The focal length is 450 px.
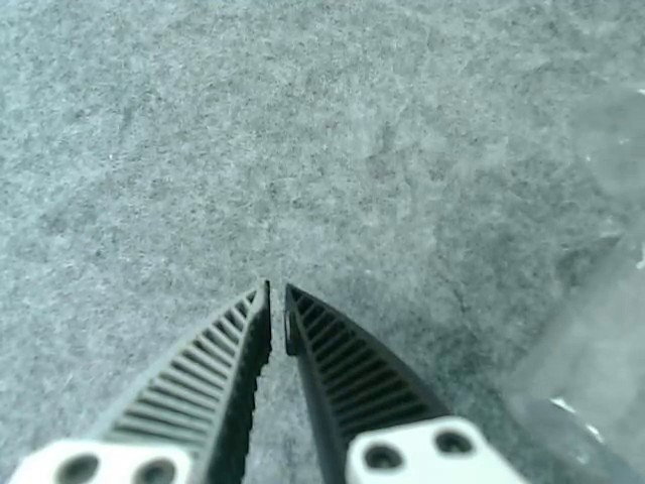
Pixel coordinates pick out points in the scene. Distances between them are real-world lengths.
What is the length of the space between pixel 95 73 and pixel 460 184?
14.5cm

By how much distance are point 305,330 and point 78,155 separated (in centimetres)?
11.6

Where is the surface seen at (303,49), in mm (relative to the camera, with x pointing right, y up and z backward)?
(-7, 77, -177)

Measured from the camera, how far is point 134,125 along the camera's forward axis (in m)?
0.170

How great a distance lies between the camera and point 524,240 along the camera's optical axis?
0.507 ft

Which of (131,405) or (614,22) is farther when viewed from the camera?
(614,22)

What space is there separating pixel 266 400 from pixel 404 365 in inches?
2.41

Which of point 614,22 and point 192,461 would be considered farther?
point 614,22

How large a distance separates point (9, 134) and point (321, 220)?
0.123 m

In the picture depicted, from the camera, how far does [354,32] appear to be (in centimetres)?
17.8

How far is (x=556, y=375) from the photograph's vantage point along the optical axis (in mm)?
143

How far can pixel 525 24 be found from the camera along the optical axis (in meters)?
0.178

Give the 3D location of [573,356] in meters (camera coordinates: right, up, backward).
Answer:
(0.080, -0.035, -0.144)

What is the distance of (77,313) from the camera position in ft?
0.501

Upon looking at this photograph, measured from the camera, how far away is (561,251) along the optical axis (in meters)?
0.153

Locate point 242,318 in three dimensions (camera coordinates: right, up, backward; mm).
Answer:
(-21, -18, -117)

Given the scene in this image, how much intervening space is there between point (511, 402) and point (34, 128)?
0.193 meters

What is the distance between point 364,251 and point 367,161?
3.3cm

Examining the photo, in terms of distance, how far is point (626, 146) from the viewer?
0.163m

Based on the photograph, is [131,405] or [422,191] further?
[422,191]

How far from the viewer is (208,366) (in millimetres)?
99
